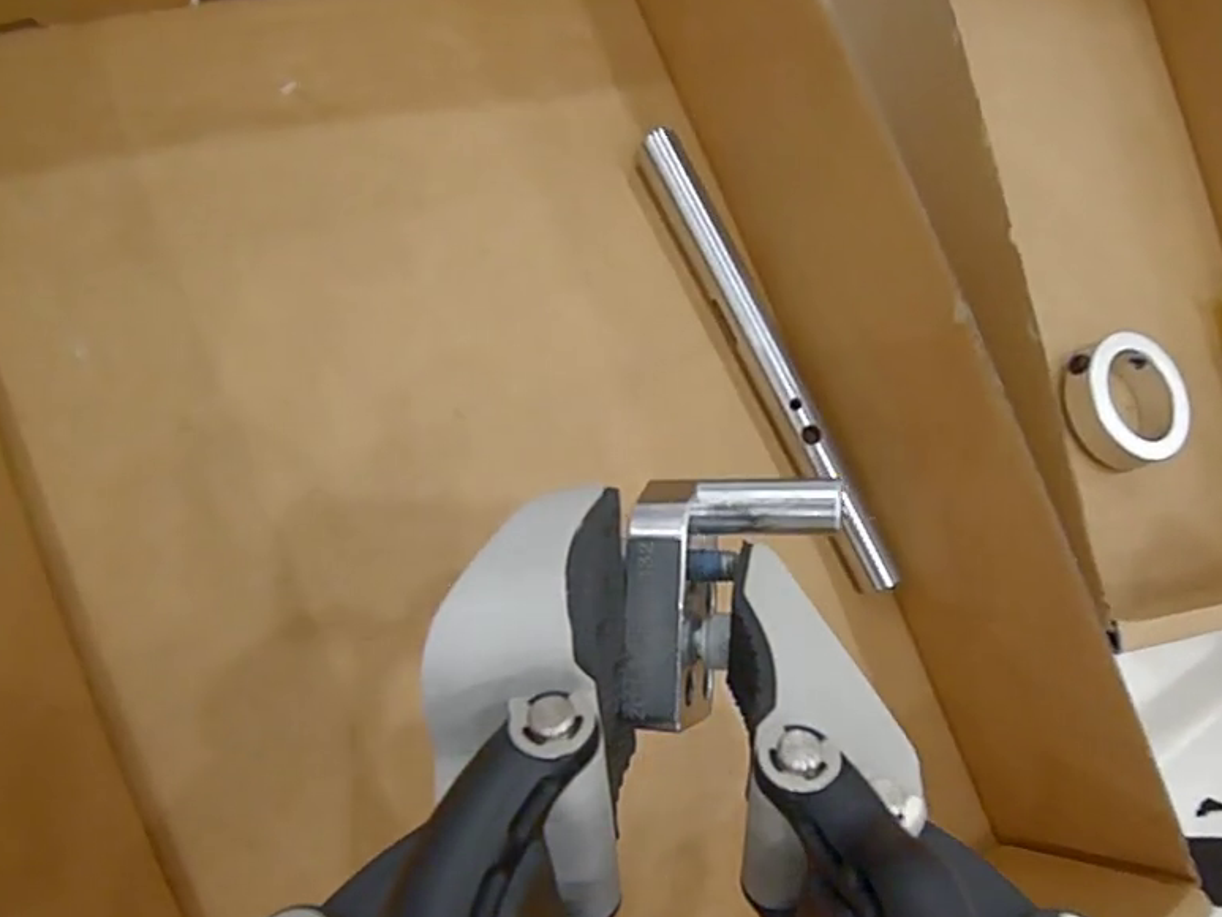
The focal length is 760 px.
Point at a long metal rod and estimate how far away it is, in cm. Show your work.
Position in the image: (678, 198)
Endpoints: (648, 135), (886, 590)
Apparent span = sqrt((886 - 648)^2 + (590 - 135)^2) = 513 px
Physical span ≈ 15.2 cm
Distance = focal length * physical span / apparent span = 760 * 15.2 / 513 = 22.5 cm
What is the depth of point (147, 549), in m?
0.169
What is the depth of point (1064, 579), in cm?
18.6
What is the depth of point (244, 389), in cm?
18.1
